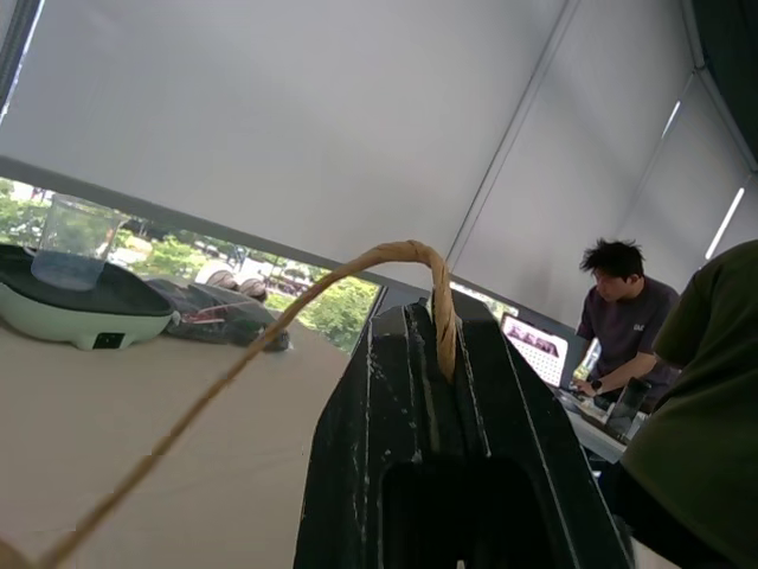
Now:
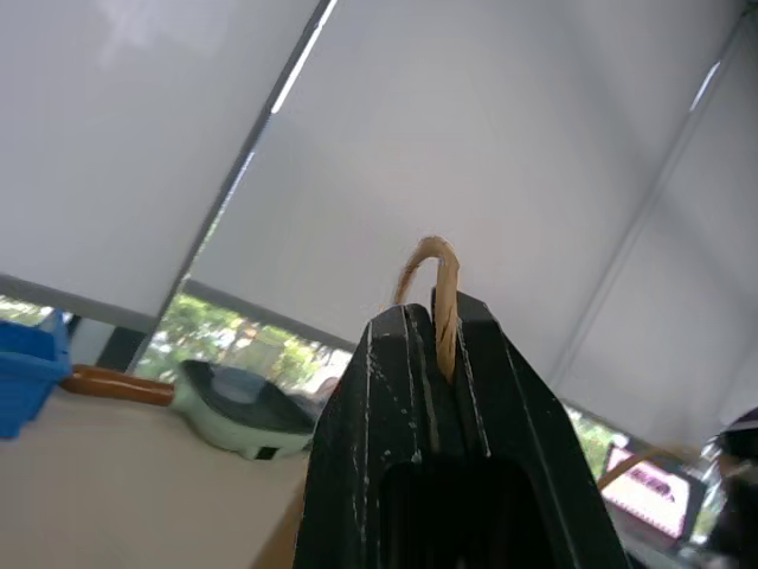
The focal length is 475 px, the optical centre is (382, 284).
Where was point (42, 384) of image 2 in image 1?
out of view
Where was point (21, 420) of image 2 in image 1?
out of view
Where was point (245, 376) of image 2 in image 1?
[80, 261]
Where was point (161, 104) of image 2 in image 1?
out of view
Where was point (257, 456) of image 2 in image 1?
[97, 345]
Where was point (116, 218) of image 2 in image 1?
out of view
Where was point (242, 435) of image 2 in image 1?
[73, 323]
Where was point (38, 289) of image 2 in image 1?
out of view
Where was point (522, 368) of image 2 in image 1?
on the gripper
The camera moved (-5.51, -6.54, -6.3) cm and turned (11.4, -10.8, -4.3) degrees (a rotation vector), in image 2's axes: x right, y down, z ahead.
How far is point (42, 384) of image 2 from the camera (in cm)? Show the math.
Same point in image 1: out of view, so can't triangulate
Estimated depth: about 40.2 cm
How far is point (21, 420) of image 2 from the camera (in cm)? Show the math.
Same point in image 1: out of view, so can't triangulate
Estimated depth: about 40.2 cm
